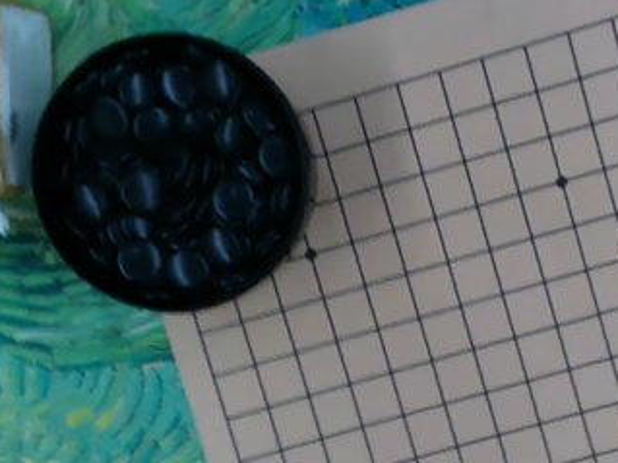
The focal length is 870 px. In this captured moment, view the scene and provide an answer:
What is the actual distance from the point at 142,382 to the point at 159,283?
0.072 meters

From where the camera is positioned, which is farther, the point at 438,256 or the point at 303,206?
the point at 438,256

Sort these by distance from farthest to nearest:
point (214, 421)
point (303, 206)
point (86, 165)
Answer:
point (214, 421) → point (86, 165) → point (303, 206)

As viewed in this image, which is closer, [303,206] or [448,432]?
[303,206]

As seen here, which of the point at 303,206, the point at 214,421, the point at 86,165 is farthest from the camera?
the point at 214,421

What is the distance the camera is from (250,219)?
1.401 ft

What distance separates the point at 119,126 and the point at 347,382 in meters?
0.171

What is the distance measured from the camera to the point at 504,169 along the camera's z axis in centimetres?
44.2

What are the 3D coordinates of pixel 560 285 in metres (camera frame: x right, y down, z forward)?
(0.129, 0.028, 0.439)

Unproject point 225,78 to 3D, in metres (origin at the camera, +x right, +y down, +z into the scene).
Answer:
(-0.039, -0.072, 0.428)

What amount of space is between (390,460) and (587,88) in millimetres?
219

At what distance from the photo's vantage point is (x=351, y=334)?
1.507 ft

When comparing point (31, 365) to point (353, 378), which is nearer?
point (353, 378)

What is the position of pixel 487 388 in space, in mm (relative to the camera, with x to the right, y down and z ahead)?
(93, 82, 448)

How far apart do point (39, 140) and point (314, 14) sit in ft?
0.481

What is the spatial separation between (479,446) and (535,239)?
4.46 inches

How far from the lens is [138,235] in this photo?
0.440 metres

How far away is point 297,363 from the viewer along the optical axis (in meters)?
0.465

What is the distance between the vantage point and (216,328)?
47.2 centimetres

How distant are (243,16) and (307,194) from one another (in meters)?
0.106

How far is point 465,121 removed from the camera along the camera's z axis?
0.444 m

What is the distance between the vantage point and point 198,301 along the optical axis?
0.432 metres

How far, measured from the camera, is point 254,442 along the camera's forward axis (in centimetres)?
47.1
